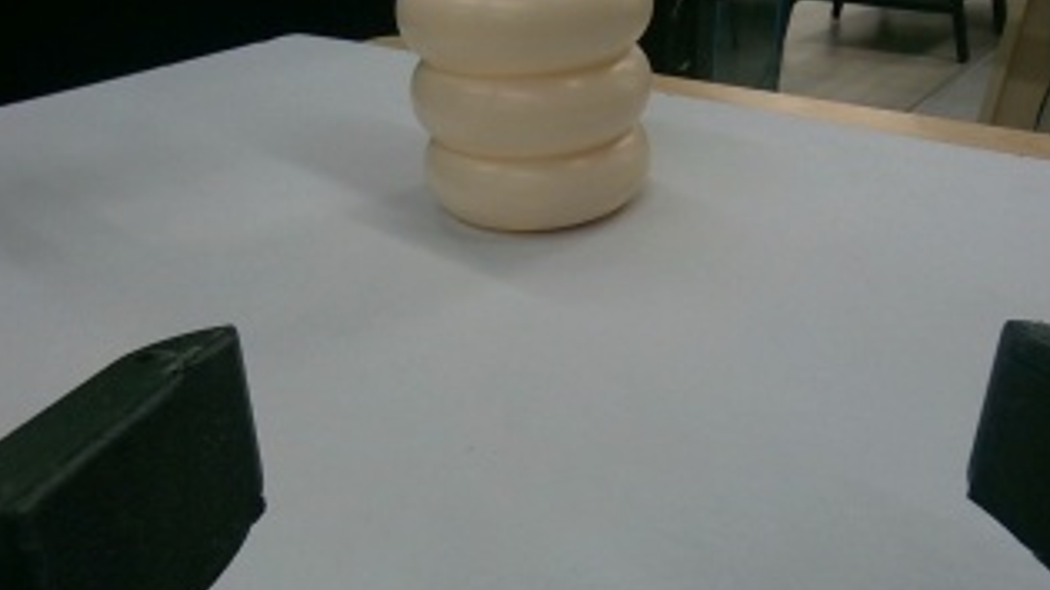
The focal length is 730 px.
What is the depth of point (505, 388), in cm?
22.8
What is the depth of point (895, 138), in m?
0.38
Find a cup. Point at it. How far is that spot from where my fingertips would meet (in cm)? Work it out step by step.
Where the fingertips would meet: at (619, 405), depth ≈ 11.2 cm
Cup: at (531, 95), depth ≈ 27.6 cm
Ahead = object depth - fingertip depth = 27.6 - 11.2 = 16.4 cm
Right of the fingertips ≈ -2.0 cm
Down from the fingertips ≈ -10.9 cm
Straight-line distance = sqrt(ahead^2 + right^2 + down^2) = sqrt(16.4^2 + (-2.0)^2 + (-10.9)^2) = 19.8 cm
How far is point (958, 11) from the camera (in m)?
2.96
